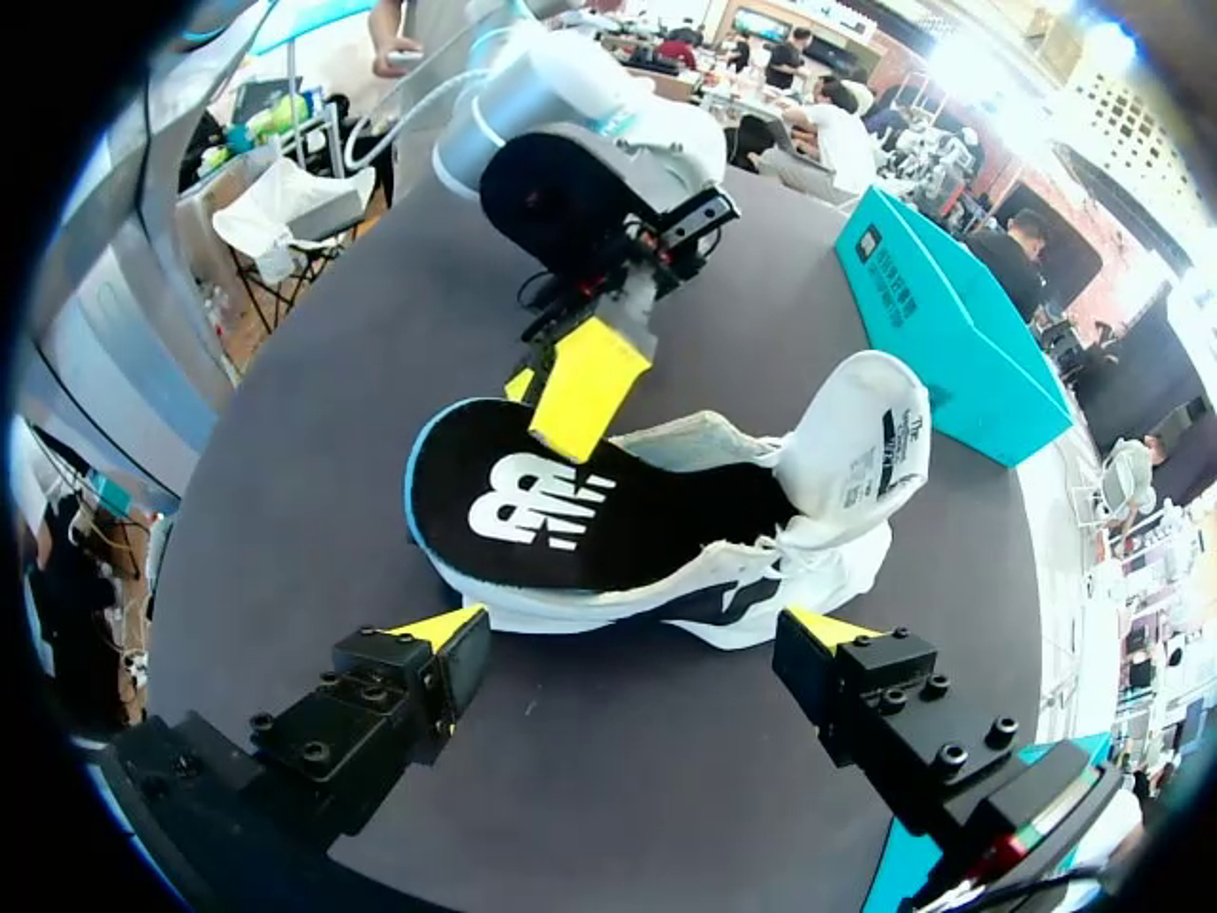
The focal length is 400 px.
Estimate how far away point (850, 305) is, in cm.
45.5
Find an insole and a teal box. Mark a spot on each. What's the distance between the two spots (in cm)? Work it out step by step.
Insole: pixel (601, 503), depth ~ 16.7 cm
Teal box: pixel (936, 309), depth ~ 30.2 cm
Gap across the image ~ 36.9 cm
Depth gap = 30.2 - 16.7 = 13.5 cm
Straight-line distance = sqrt(gap across the image**2 + depth gap**2) = sqrt(36.9**2 + 13.5**2) = 39.3 cm
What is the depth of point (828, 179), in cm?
149.3
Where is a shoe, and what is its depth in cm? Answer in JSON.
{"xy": [704, 527], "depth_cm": 18.0}
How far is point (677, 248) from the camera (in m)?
0.149
